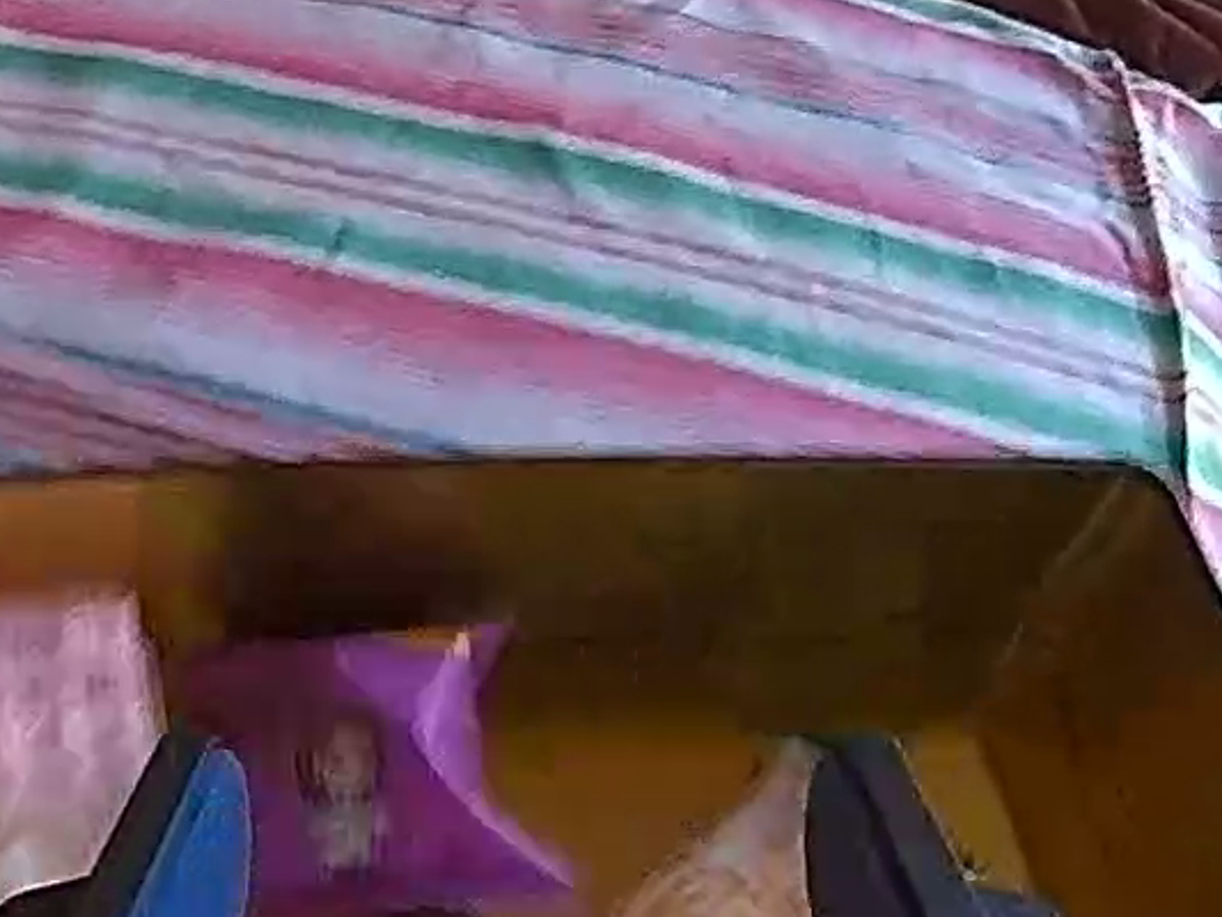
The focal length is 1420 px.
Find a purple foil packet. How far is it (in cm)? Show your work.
Position in the image: (356, 739)
Endpoints: (352, 639), (391, 913)
Size in the image = √((391 - 352)² + (913 - 639)²) = 277 px
True size ≈ 4.4 cm
Depth = focal length · true size / size in the image = 1420 · 4.4 / 277 = 22.6 cm
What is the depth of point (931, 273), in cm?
34.3
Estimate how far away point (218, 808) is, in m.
0.111
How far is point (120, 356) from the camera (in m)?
0.296
